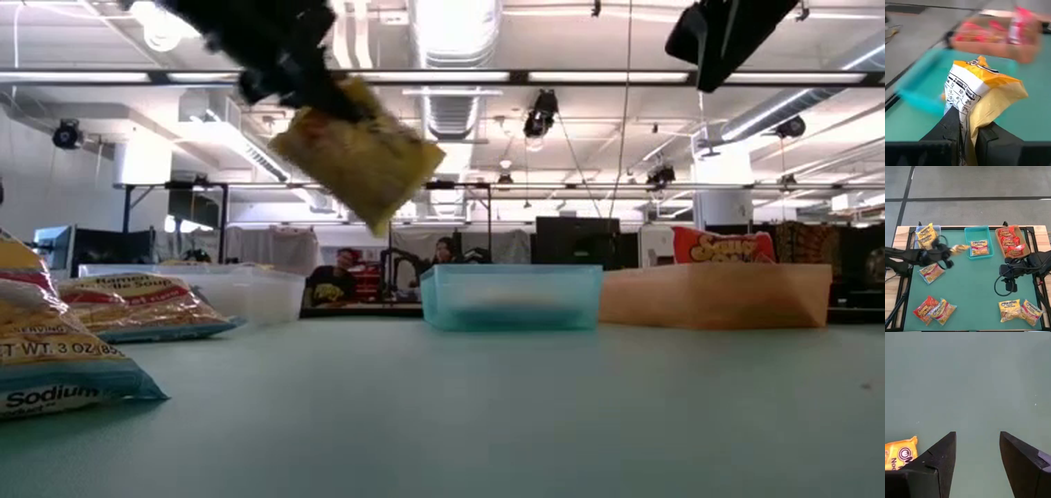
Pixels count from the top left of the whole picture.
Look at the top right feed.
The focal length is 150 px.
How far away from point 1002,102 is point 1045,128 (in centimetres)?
29.1

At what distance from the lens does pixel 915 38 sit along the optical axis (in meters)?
2.425

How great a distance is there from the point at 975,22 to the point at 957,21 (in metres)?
2.392

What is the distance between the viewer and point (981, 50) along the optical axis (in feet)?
1.569

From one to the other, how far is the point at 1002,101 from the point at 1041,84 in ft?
1.201

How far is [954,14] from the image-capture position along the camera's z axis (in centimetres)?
297.6

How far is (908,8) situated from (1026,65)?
3.948 metres

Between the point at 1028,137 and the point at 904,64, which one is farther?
the point at 904,64

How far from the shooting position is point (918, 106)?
36.1 centimetres

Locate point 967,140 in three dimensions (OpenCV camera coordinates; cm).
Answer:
(0.0, 3.3, 8.5)

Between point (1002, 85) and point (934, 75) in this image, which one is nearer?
point (1002, 85)

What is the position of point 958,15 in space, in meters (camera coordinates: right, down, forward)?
(-0.202, -1.338, 2.942)

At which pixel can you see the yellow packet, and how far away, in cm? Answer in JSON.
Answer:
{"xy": [981, 99], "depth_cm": 8.6}

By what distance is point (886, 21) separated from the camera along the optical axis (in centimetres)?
309.4

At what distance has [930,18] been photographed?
2.946m

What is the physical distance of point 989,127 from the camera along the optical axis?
7.2 cm

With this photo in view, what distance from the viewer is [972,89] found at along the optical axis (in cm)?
8.6

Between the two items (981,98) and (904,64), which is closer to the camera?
(981,98)
